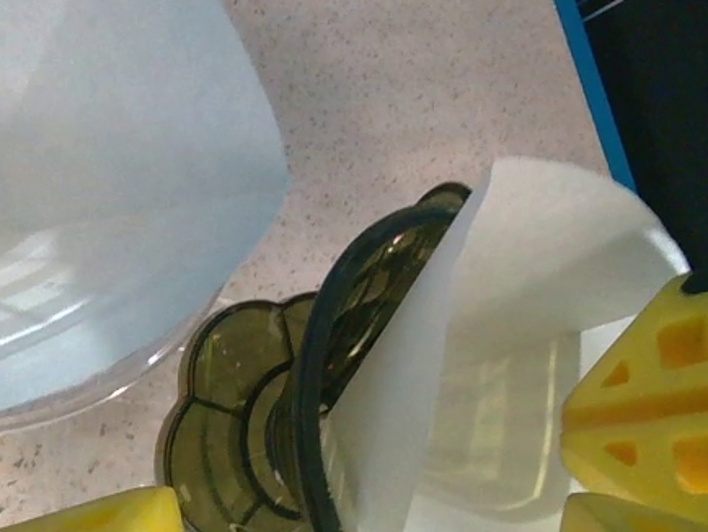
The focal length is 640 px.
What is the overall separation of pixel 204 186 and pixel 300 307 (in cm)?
7.6

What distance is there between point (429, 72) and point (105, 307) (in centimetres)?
39.6

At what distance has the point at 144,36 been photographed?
0.135 metres

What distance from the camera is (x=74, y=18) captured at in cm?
13.9

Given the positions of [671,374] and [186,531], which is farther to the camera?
[186,531]

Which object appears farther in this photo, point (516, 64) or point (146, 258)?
point (516, 64)

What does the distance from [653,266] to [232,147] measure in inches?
3.76

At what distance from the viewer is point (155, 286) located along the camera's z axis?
0.119 m

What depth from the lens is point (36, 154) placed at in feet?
0.508

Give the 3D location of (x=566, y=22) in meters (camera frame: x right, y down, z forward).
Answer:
(0.213, -0.243, 0.639)

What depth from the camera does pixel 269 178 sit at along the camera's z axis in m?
0.132

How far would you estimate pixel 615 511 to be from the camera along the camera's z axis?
3.13 inches

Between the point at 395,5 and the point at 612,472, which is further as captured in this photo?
the point at 395,5

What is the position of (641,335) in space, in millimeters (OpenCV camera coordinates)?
(59, 14, 129)

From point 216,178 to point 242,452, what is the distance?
8.6 centimetres

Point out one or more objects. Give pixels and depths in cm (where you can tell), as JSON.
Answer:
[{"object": "dripper", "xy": [253, 472], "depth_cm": 18.3}, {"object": "clear holder", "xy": [17, 276]}]

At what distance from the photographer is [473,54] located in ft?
1.683

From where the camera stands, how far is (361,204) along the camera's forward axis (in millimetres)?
396
